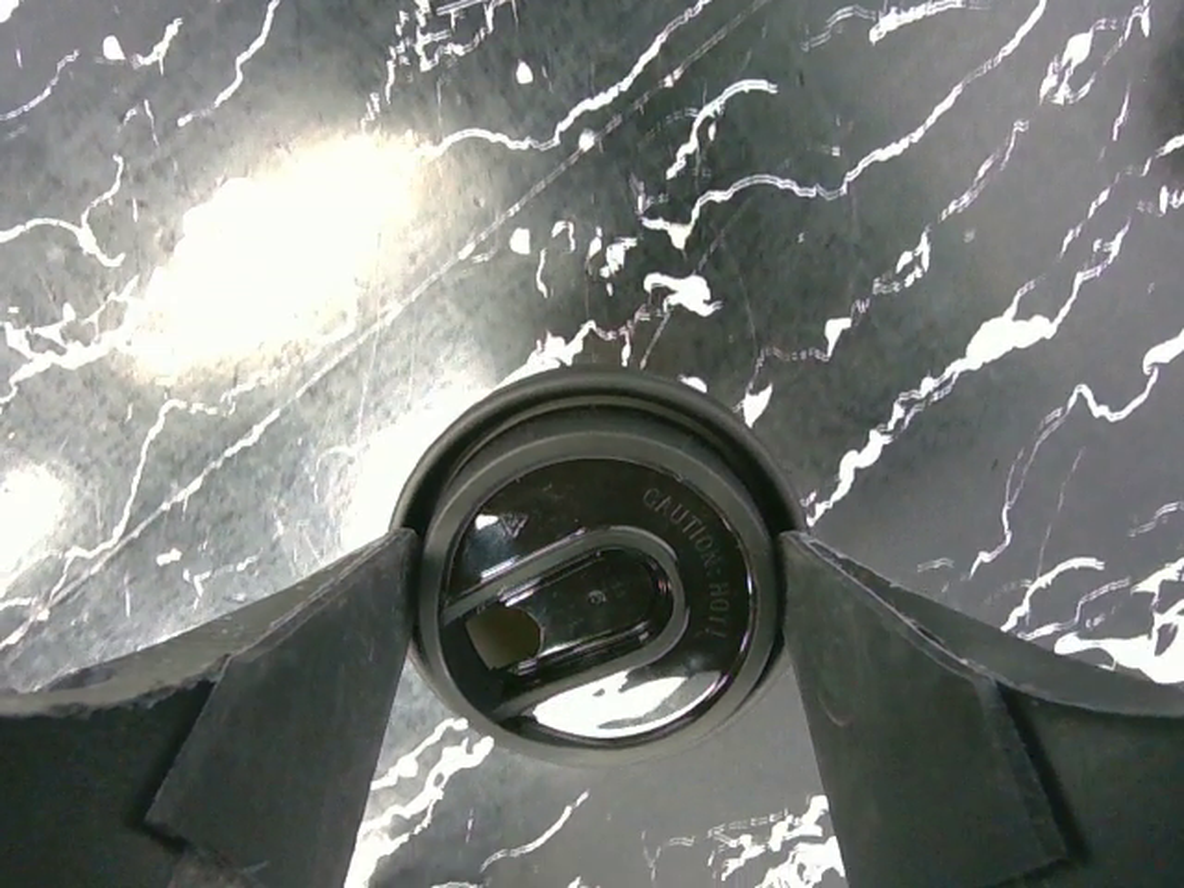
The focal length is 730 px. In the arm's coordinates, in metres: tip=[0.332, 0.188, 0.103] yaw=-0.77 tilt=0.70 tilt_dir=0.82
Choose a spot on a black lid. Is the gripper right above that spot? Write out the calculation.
Black lid: pixel (592, 583)
Where the gripper would land: (590, 546)
Error right in the image ≈ 0.000 m
Error up in the image ≈ -0.007 m
Image right, in the arm's axes = (cos(yaw), sin(yaw)) = (cos(-0.77), sin(-0.77)) = (0.718, -0.696)
Image up, in the arm's axes = (-sin(yaw), cos(yaw)) = (0.696, 0.718)
Move = error right * image right + error up * image up = 0.000 * (0.718, -0.696) + (-0.007) * (0.696, 0.718) = (-0.005, -0.005) m
Goal = tip + move = (0.332, 0.188) + (-0.005, -0.005) = (0.327, 0.183) m
Distance to move = sqrt((-0.005)^2 + (-0.005)^2) = 0.007 m
Lined up (within 0.02 m)? 0.007 < 0.02, so yes
